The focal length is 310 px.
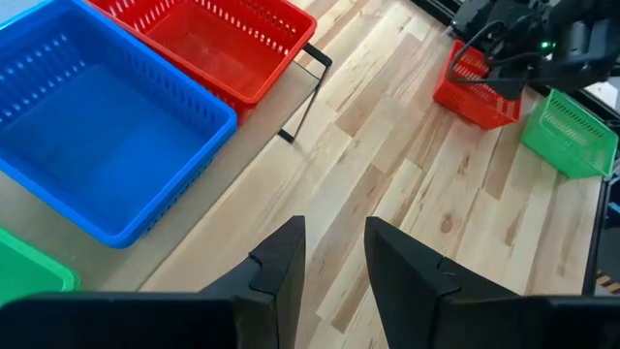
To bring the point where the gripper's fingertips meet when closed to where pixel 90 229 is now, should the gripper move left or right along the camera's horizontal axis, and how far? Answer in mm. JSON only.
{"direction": "left", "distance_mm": 133}

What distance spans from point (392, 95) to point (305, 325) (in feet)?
1.303

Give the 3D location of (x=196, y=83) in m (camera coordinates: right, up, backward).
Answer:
(-0.081, 0.065, -0.217)

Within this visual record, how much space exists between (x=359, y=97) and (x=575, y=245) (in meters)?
0.458

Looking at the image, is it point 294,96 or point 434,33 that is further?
point 434,33

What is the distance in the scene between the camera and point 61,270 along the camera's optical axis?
0.166 meters

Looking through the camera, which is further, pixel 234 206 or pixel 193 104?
pixel 234 206

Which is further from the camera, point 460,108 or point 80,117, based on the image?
point 460,108

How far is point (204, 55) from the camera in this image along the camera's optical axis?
1.001 ft

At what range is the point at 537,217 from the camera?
0.542 meters

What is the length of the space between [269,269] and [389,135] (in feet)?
1.586

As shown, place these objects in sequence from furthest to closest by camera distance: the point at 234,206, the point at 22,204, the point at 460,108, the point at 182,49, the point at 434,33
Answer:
the point at 434,33 > the point at 460,108 > the point at 234,206 > the point at 182,49 > the point at 22,204

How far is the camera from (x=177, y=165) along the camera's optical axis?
25.0 centimetres

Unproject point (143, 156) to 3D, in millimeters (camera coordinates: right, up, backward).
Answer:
(-133, 16, -246)

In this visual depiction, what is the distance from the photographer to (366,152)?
0.498 m

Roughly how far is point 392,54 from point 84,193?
54.0 centimetres

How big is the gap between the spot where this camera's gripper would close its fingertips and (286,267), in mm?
44

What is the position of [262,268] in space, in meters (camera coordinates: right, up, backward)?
(-0.011, -0.020, -0.068)

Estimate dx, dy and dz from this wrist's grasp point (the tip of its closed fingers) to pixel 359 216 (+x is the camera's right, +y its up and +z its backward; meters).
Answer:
(0.059, -0.038, -0.348)

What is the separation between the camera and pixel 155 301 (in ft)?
0.109

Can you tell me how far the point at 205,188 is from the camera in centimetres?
26.6

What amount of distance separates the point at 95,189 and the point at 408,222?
1.297ft

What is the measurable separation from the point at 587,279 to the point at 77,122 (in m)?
0.737

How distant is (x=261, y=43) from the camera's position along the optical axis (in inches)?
12.61

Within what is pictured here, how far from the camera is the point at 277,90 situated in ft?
1.050

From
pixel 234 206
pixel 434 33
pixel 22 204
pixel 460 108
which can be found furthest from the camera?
pixel 434 33

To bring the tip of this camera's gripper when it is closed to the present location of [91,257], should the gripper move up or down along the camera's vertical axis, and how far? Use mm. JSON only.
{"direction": "down", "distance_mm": 39}
